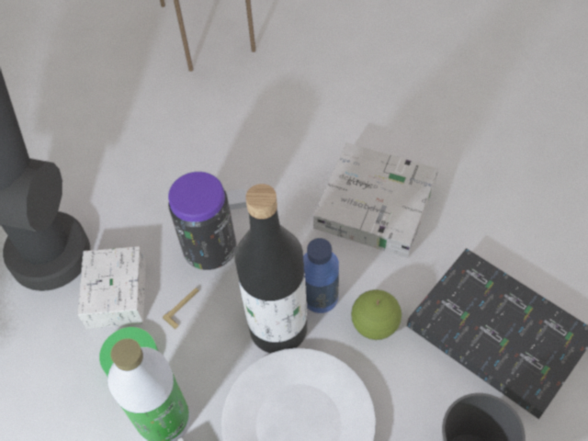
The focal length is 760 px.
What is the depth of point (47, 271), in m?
1.012
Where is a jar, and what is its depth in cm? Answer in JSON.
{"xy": [202, 220], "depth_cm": 93.8}
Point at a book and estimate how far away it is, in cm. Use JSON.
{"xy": [502, 332], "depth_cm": 95.0}
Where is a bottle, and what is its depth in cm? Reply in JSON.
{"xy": [271, 276], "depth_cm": 80.9}
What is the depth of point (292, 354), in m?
0.950
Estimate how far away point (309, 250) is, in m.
0.907
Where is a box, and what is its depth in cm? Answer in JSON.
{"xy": [112, 288], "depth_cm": 98.6}
